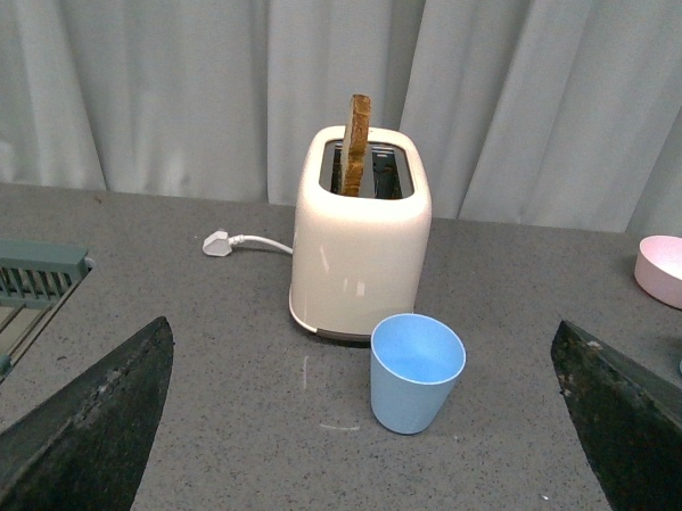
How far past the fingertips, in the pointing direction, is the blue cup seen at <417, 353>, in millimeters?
Roughly 240 mm ahead of the tips.
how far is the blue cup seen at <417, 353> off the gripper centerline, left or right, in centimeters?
Probably 8.3 cm right.
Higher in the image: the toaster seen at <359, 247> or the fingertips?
In the image, the toaster seen at <359, 247> appears higher than the fingertips.
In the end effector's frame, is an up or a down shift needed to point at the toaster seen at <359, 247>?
Move the gripper down.
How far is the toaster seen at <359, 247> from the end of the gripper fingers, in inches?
Approximately 12.3 in.
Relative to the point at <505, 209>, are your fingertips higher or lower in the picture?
In the picture, the fingertips appear lower than the point at <505, 209>.
